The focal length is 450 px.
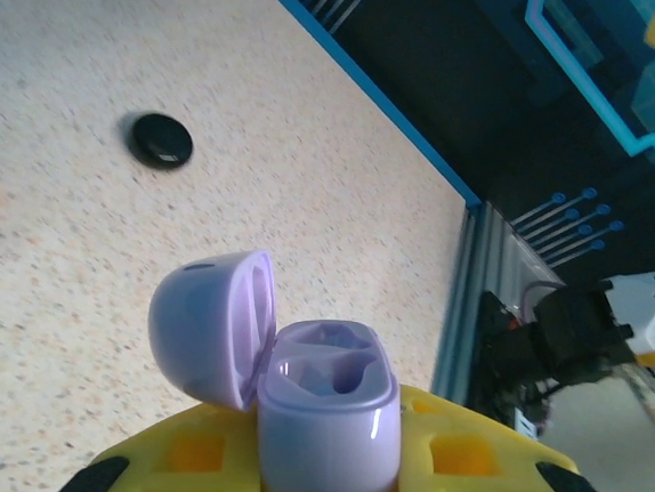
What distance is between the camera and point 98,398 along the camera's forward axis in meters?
0.246

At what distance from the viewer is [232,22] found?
50.3 cm

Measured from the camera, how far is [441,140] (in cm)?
71.0

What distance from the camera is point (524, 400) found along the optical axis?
489 millimetres

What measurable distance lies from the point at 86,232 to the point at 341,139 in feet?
1.077

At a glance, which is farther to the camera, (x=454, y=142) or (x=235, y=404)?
(x=454, y=142)

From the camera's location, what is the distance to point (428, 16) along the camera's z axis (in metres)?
0.611

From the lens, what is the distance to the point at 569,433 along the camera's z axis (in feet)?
1.864

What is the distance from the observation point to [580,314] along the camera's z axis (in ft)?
1.389

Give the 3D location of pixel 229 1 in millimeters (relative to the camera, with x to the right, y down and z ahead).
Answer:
(-115, -288, 521)

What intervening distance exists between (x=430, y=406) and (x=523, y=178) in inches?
27.59

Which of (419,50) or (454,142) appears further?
(454,142)

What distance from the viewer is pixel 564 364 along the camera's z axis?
0.429 metres

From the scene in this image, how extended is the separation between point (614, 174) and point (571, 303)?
32.6cm

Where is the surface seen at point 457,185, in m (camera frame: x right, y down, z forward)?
(0.208, -0.097, 0.716)

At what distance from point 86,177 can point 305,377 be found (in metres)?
0.293

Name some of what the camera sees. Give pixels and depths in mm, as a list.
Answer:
- lilac charging case [330, 426]: 54 mm

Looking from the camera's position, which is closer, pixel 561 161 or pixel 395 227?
pixel 395 227
